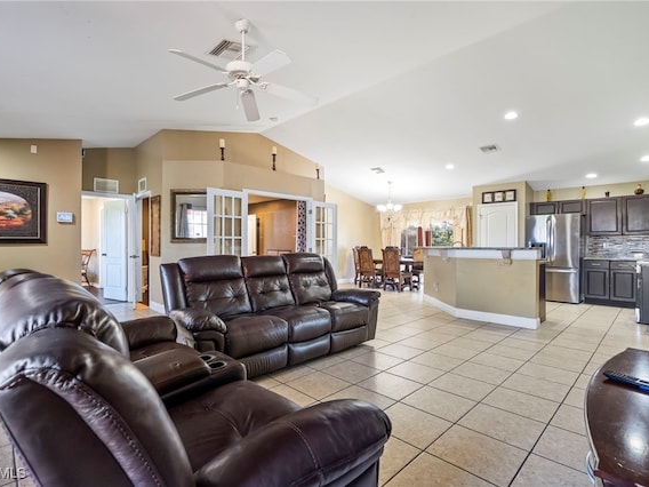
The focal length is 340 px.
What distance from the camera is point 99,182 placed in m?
5.81

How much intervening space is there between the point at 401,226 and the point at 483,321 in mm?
5422

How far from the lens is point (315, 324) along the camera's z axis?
3126 mm

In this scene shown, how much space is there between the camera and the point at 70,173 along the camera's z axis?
5030mm

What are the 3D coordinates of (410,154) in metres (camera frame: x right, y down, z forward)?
(1.64, -1.70, 6.58)

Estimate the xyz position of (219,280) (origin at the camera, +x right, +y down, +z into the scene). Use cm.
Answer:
(-101, 36, 324)

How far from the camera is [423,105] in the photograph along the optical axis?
16.0 ft

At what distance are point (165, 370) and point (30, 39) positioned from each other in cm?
291

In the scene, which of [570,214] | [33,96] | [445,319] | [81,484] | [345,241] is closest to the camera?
[81,484]

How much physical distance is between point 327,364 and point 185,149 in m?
4.18

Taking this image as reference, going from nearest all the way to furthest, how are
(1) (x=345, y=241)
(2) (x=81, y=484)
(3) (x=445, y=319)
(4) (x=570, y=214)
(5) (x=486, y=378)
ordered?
1. (2) (x=81, y=484)
2. (5) (x=486, y=378)
3. (3) (x=445, y=319)
4. (4) (x=570, y=214)
5. (1) (x=345, y=241)

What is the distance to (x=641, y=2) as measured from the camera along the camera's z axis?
9.78 feet

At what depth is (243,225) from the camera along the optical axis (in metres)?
5.75

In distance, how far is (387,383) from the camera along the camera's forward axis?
278 cm

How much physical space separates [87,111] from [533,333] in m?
6.15

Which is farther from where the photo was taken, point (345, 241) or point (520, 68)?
point (345, 241)

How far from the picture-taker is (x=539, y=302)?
4.74 meters

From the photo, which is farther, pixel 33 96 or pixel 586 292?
pixel 586 292

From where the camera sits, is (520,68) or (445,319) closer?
(520,68)

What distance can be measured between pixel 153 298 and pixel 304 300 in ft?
10.9

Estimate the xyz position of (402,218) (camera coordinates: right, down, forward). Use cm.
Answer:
(228, -72, 1007)

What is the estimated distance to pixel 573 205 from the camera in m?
6.93

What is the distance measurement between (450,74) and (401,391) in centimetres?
362
